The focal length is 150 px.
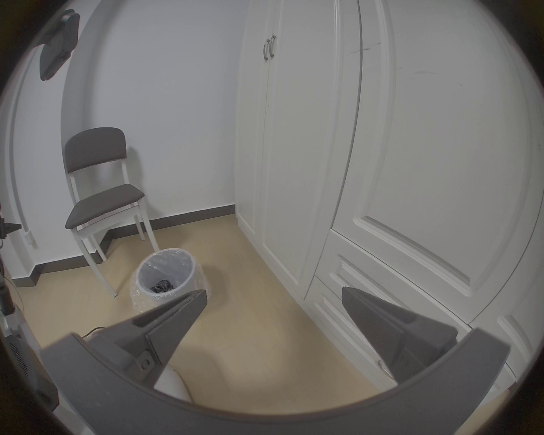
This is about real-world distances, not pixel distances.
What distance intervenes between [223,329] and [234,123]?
4.147 ft

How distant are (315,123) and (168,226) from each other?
1233 mm

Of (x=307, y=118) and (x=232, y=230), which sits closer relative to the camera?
(x=307, y=118)

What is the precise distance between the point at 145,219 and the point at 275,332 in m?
0.778

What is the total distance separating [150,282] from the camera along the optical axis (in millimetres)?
435

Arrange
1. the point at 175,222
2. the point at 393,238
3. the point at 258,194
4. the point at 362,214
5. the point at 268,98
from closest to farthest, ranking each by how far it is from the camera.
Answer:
1. the point at 393,238
2. the point at 362,214
3. the point at 268,98
4. the point at 258,194
5. the point at 175,222

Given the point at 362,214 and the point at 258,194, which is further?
the point at 258,194

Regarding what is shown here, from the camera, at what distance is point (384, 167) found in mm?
227

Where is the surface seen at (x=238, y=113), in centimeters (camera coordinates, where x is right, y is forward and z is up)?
(-19.6, 73.2, 61.4)

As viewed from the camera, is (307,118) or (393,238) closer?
(393,238)

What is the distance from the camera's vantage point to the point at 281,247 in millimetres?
616

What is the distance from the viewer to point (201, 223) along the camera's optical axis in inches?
45.49

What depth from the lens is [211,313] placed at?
1.784 ft

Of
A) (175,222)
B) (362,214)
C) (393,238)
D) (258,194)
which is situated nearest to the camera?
(393,238)

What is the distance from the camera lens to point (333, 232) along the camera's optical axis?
0.366 m

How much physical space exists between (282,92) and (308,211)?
422mm

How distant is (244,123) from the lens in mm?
699

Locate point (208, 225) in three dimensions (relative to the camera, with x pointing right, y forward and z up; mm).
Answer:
(-519, 1136, -55)

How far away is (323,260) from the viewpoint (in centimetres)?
41.3

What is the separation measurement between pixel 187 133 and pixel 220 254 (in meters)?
0.859

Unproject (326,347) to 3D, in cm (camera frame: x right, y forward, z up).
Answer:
(21.6, 44.4, -50.9)

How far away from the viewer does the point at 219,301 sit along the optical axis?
1.976 feet

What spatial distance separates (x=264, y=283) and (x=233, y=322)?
0.250 meters
